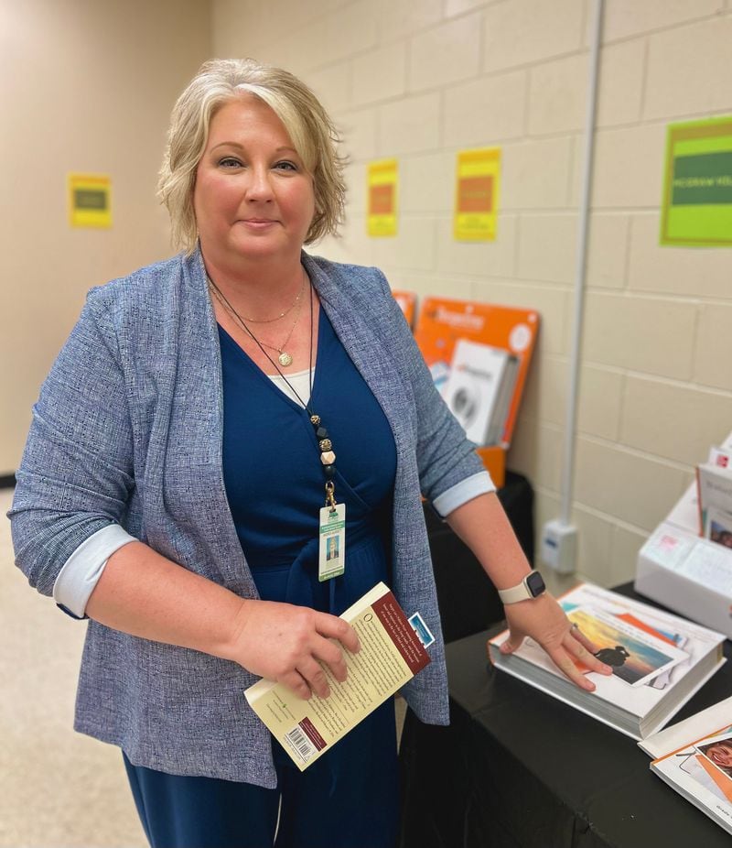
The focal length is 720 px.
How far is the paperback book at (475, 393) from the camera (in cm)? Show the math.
Edges: (501, 349), (476, 447)
Real size ≈ 32.0 cm
Size in the image = √((501 − 476)² + (447 − 349)²) = 101 px
Depth = focal length × real size / size in the image = 720 × 32.0 / 101 = 228.1 cm
